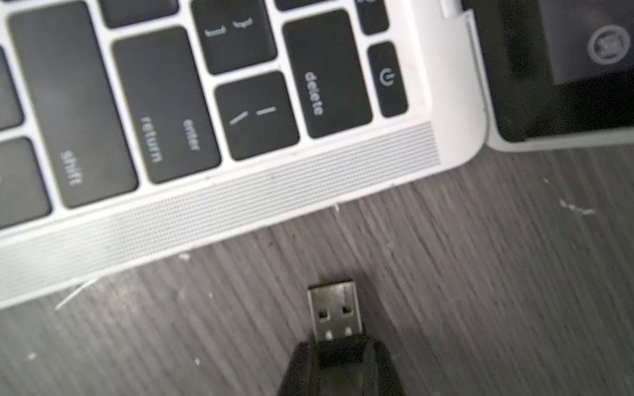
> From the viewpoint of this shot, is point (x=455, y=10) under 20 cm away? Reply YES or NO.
YES
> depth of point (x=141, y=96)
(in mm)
Point (x=141, y=96) sits about 80 mm away.
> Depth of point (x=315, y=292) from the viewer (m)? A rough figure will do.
Close to 0.10 m.
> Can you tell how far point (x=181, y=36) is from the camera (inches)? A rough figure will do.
I'd estimate 3 in.
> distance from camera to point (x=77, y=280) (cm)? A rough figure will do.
Point (x=77, y=280) sits about 9 cm away.
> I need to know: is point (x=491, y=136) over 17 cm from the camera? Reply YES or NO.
NO
